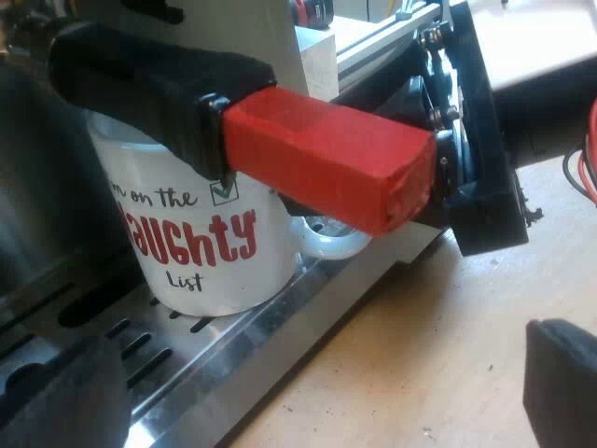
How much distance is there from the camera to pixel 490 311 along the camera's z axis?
332mm

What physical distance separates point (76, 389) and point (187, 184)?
13.1 centimetres

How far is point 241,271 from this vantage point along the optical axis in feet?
0.838

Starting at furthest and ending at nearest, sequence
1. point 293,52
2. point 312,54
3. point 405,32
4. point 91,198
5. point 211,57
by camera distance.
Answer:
point 405,32, point 312,54, point 293,52, point 91,198, point 211,57

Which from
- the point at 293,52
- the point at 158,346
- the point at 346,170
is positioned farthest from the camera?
the point at 293,52

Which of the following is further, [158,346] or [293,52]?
[293,52]

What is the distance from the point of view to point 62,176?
0.290 m

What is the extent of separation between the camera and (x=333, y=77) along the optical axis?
0.509 m

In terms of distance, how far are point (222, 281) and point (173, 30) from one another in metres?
0.123

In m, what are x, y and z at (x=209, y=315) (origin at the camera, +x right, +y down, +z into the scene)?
(-0.046, 0.037, 0.268)

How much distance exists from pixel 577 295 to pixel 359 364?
13.8 centimetres

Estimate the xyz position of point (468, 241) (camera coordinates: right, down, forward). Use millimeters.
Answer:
(47, 1, 165)

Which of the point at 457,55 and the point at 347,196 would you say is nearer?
the point at 347,196

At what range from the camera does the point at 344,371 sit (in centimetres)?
30.7

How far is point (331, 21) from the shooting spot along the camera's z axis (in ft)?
2.375

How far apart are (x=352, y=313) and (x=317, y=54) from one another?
0.802 feet

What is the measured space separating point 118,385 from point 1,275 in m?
0.200

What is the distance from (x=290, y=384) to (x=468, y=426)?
0.092 m

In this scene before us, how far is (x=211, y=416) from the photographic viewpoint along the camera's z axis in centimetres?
24.7

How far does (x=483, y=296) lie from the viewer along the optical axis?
13.44 inches

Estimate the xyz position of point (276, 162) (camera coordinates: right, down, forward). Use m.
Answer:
(-0.007, -0.017, 0.125)

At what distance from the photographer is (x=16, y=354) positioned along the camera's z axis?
260 mm

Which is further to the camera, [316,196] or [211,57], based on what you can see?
[211,57]
